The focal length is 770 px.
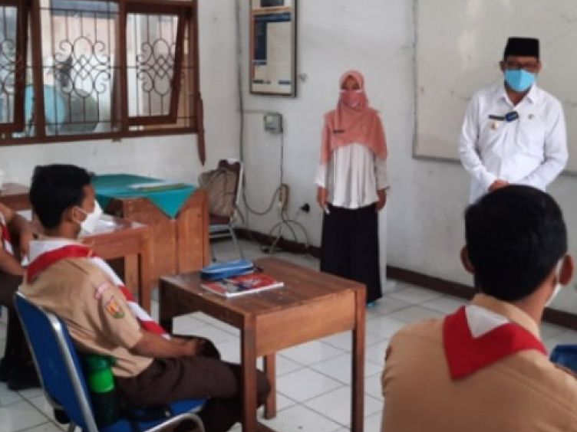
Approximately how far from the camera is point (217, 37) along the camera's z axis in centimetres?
624

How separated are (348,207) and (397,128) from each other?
0.87 meters

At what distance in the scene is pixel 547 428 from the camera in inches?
42.6

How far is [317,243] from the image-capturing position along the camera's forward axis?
234 inches

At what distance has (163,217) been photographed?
16.2 feet

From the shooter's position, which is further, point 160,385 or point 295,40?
point 295,40

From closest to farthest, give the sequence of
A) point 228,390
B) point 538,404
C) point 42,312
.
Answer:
point 538,404, point 42,312, point 228,390

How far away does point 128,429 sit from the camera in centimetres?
220

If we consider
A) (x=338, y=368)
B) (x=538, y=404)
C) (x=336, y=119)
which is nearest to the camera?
(x=538, y=404)

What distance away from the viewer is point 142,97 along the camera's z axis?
19.6 feet

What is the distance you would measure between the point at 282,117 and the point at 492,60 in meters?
2.03

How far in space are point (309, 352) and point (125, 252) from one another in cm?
110

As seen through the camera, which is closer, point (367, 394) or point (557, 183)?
point (367, 394)

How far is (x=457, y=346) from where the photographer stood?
1204 mm

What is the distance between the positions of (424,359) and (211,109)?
5240 mm

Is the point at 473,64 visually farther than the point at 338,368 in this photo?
Yes

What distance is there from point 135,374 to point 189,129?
4.14 meters

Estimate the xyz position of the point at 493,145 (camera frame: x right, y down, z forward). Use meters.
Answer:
(1.04, -0.35, 3.88)

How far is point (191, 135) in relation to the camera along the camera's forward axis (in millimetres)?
6222

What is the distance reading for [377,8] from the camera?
514 centimetres

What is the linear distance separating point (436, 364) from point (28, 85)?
15.8ft

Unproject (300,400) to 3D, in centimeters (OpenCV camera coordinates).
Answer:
(5, 81, 343)

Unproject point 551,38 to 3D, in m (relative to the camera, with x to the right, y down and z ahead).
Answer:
(1.42, -0.96, 4.14)
